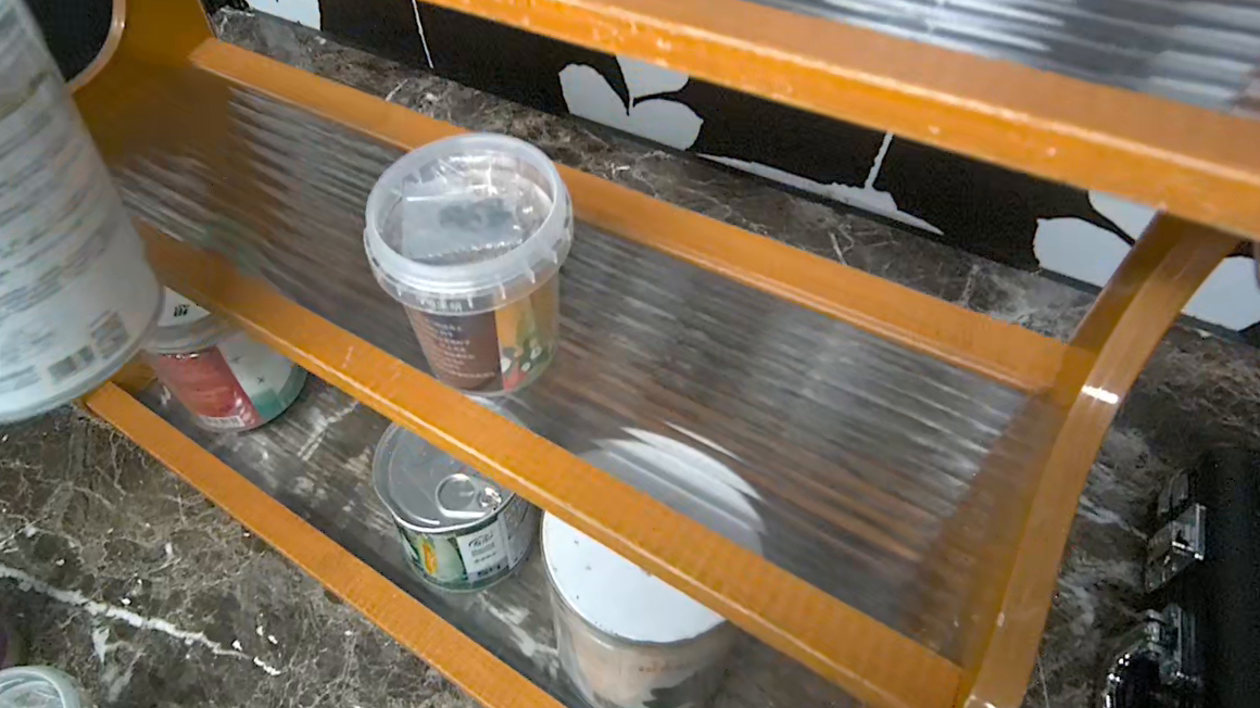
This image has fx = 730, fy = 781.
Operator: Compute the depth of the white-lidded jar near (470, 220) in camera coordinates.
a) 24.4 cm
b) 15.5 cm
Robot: a
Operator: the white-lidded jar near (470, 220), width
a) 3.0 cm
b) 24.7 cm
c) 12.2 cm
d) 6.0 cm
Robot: d
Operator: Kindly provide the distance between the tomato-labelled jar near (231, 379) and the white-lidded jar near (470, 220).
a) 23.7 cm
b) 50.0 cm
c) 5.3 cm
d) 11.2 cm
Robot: a
